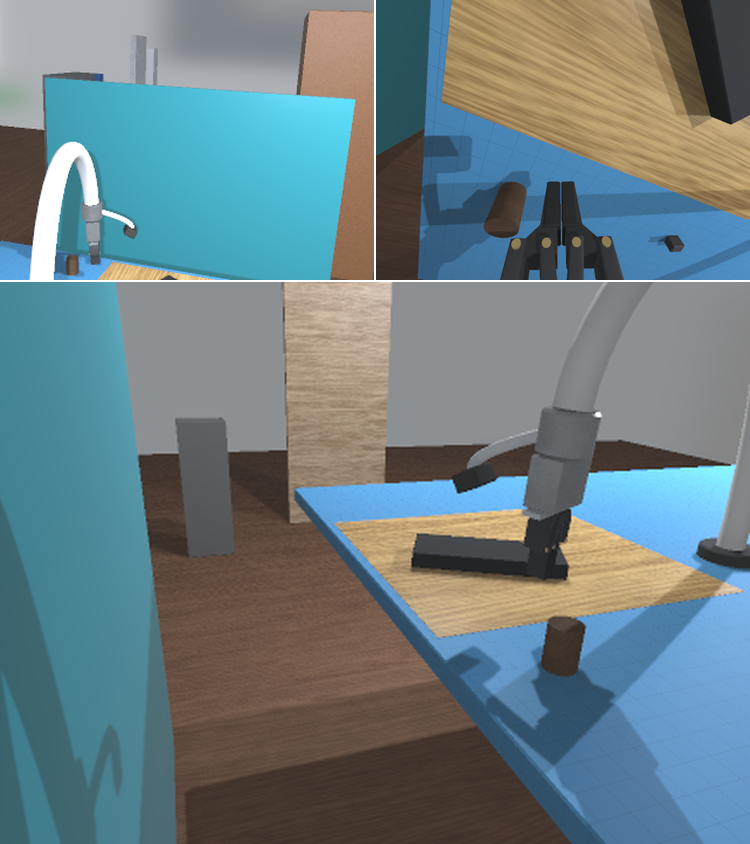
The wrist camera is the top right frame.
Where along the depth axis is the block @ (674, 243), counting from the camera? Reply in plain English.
The block @ (674, 243) sits about 263 millimetres away.
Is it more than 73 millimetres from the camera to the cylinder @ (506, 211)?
yes
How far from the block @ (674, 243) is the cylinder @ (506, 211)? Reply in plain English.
Straight line: 291 millimetres.
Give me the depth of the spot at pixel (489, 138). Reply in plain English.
I'd say 166 millimetres.
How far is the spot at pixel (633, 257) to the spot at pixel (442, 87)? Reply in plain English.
Somewhere around 421 millimetres.
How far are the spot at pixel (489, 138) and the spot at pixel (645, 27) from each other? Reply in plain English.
Around 175 millimetres.
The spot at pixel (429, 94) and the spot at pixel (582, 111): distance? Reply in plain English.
Close to 144 millimetres.
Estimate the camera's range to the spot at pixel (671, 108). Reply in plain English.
That's 156 millimetres.
